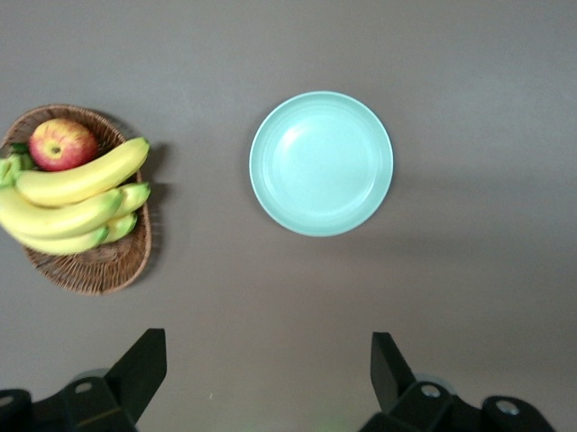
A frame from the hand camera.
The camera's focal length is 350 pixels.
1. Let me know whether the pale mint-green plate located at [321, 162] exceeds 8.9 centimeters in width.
Yes
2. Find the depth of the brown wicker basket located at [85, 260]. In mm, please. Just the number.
549
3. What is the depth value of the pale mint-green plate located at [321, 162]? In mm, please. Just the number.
505
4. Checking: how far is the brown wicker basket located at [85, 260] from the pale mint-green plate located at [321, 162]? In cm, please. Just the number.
40.0
